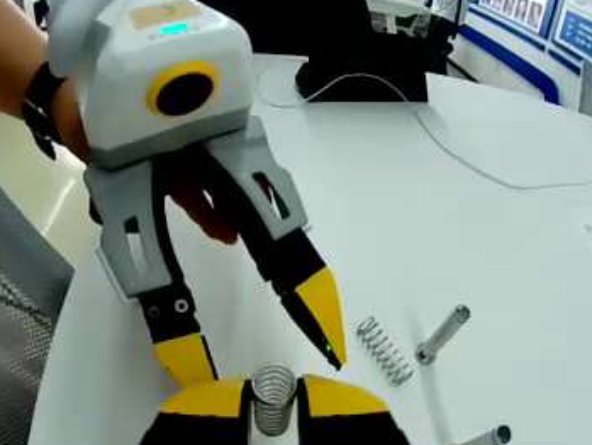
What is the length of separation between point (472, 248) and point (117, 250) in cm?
30.7

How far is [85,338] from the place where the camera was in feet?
0.676

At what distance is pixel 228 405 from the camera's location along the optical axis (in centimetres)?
8.4

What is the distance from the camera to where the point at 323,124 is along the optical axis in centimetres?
45.5

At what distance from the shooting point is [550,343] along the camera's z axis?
0.243 metres

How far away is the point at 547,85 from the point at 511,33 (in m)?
0.662

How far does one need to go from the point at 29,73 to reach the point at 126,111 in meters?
0.139

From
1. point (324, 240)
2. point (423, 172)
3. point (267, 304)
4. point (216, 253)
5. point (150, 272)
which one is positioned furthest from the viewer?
point (423, 172)

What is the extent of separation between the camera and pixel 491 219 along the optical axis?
35.4cm

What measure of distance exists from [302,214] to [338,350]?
66 mm

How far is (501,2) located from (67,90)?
11.754 ft

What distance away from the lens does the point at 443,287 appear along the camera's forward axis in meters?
0.281

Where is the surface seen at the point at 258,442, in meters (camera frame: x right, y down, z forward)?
(-0.020, 0.128, 0.179)

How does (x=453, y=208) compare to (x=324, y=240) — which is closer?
(x=324, y=240)

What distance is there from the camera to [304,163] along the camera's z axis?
0.384 meters

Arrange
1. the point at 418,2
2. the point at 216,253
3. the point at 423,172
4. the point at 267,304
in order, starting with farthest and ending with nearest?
the point at 418,2 > the point at 423,172 > the point at 216,253 > the point at 267,304

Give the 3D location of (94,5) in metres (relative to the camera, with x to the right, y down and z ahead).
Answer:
(-0.072, -0.078, 0.096)

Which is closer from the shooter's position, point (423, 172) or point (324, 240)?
point (324, 240)

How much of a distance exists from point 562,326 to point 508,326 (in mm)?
72

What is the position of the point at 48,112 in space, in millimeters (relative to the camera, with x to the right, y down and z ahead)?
(-150, -66, 171)

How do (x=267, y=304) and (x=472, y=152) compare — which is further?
(x=472, y=152)

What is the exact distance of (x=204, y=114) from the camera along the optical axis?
0.139 meters

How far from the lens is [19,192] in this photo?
1.299 m
